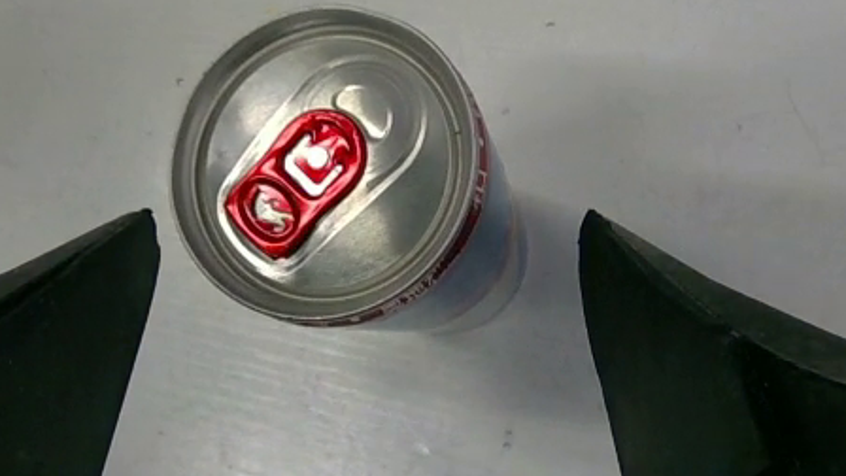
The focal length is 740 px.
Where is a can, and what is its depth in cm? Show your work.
Position in the image: (344, 199)
Opposite edges: (348, 10), (348, 325)
Apparent size = 325 - 10 = 315 px
Real size ~ 5.1 cm
Depth = focal length * real size / apparent size = 740 * 5.1 / 315 = 12.0 cm
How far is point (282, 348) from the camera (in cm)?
24.7
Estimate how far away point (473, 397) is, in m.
0.23
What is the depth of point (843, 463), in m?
0.06
